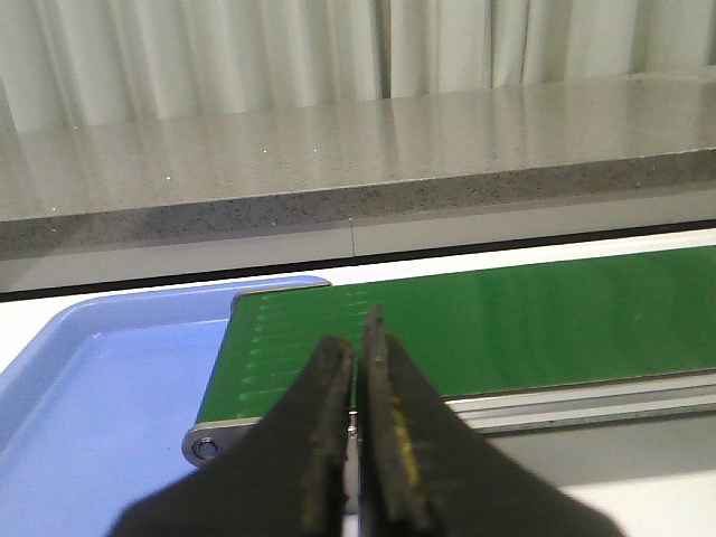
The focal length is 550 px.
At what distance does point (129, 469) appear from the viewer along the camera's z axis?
1.201 feet

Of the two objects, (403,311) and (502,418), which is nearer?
(502,418)

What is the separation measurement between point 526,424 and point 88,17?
1107 millimetres

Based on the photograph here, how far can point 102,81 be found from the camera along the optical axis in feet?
3.653

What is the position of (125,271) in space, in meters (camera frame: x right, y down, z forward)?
(-0.267, 0.032, 0.633)

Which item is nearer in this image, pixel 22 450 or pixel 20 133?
pixel 22 450

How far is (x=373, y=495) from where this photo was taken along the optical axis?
3.22 inches

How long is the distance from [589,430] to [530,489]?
1.118 feet

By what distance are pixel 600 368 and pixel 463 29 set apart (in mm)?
910

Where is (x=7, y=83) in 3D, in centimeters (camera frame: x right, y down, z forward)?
(-70.2, -32.0, 110.3)

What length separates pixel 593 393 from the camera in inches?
11.93

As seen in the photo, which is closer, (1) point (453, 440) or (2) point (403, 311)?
(1) point (453, 440)

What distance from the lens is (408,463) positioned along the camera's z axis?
0.228 ft

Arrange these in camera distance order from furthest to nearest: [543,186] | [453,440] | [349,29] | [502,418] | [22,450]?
1. [349,29]
2. [543,186]
3. [22,450]
4. [502,418]
5. [453,440]

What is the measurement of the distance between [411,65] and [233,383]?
91.6 centimetres

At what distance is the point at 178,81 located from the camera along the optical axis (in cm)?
111.8

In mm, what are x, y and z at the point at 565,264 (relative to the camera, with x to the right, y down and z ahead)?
(163, 17, 435)

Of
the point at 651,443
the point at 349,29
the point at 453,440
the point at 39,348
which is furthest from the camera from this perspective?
the point at 349,29

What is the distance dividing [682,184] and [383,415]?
25.29 inches

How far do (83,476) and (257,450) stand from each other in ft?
1.181

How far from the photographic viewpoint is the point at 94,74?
110.5 centimetres

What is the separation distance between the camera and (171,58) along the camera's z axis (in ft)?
3.605

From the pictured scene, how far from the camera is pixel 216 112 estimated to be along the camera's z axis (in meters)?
1.144
